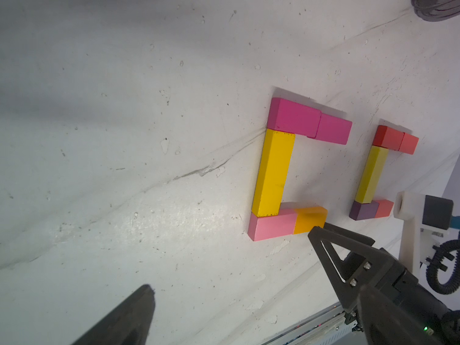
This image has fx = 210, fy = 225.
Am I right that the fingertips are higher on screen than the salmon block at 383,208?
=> No
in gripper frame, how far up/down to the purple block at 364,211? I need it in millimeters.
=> Down: 110 millimeters
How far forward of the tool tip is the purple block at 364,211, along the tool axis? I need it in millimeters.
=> 223 millimeters
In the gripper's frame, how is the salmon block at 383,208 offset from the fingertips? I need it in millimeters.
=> Right: 233 millimeters, down: 128 millimeters, forward: 255 millimeters
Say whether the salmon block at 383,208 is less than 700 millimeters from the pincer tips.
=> Yes
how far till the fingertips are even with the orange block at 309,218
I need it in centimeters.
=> 15.8 centimeters
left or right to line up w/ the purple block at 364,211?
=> Right
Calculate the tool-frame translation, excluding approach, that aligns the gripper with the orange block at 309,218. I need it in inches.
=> Right: 2.7 inches, down: 3.0 inches
